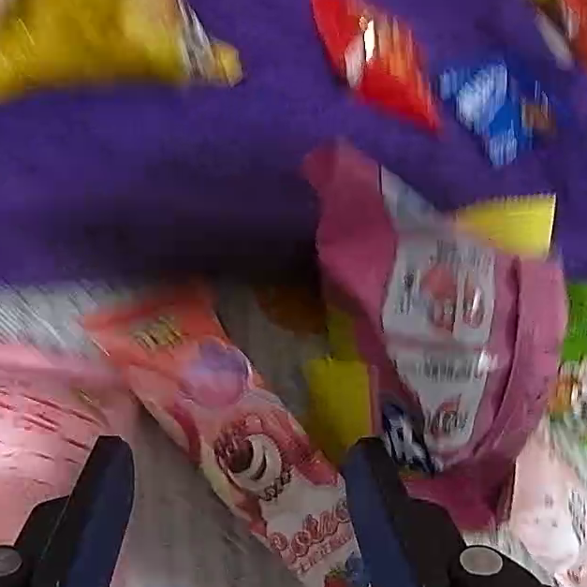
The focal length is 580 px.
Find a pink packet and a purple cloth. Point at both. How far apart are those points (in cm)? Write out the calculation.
Pink packet: pixel (168, 342), depth ≈ 14.3 cm
Purple cloth: pixel (173, 172), depth ≈ 17.4 cm
Difference in the image plane ≈ 5.0 cm
Depth difference = 17.4 - 14.3 = 3.1 cm
Distance = √(difference in the image plane² + depth difference²) = √(5.0² + 3.1²) = 5.9 cm
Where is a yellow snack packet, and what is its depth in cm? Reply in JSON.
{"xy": [100, 16], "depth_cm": 14.4}
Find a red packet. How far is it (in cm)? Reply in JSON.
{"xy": [371, 51], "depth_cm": 20.1}
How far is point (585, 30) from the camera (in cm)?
31.9
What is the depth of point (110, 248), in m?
0.134
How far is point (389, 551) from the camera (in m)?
0.083
